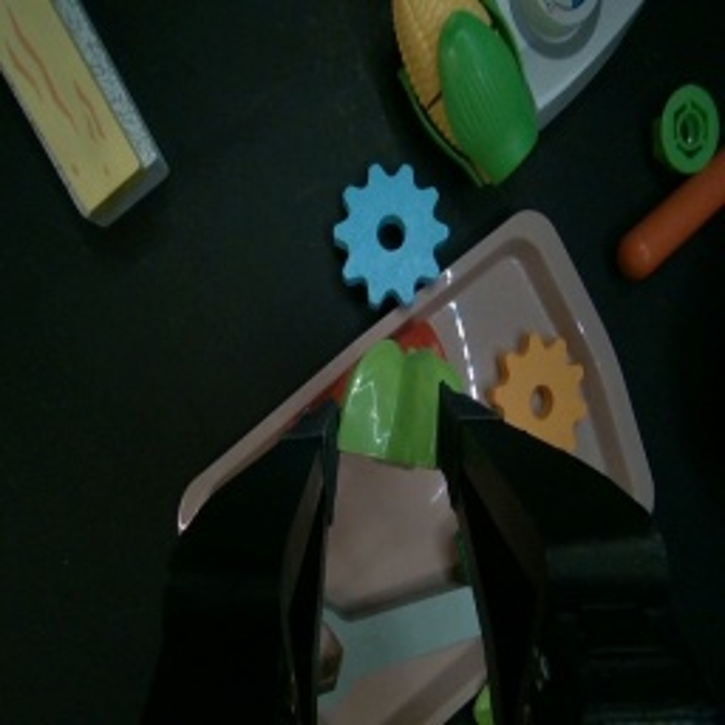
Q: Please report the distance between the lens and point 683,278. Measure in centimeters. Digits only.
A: 25.4
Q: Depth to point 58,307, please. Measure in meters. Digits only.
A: 0.205
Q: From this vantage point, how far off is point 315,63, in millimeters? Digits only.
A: 224
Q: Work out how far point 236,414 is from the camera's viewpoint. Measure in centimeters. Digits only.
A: 21.7
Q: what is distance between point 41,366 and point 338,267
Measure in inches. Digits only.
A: 5.6
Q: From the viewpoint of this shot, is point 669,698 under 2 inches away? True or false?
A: false
